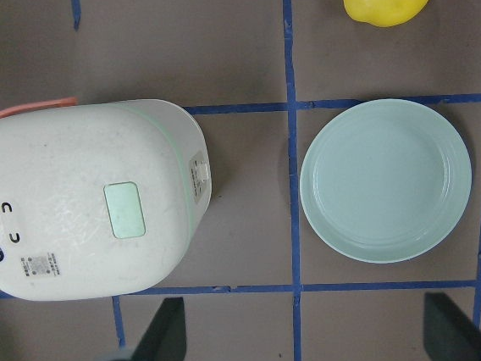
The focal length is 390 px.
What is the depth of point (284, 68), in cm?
46.2
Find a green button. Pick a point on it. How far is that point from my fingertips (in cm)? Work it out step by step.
Where the fingertips would meet: at (302, 305), depth ≈ 16.0 cm
Green button: at (123, 201), depth ≈ 30.6 cm
Forward = object depth − fingertip depth = 30.6 − 16.0 = 14.6 cm
Right of the fingertips ≈ -13.0 cm
Down from the fingertips ≈ -2.7 cm
Straight-line distance = √(forward² + right² + down²) = √(14.6² + (-13.0)² + (-2.7)²) = 19.7 cm
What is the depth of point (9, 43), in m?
0.466
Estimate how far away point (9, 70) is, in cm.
47.3
